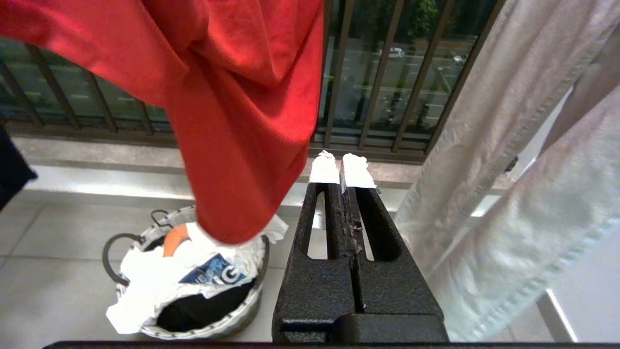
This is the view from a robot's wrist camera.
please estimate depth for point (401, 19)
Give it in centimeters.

84.0 centimeters

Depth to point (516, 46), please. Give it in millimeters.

463 millimeters

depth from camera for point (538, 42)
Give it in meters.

0.415 meters

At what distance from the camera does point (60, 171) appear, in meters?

1.219 meters

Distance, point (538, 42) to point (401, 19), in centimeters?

49.3 centimeters

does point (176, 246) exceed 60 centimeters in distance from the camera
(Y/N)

Y

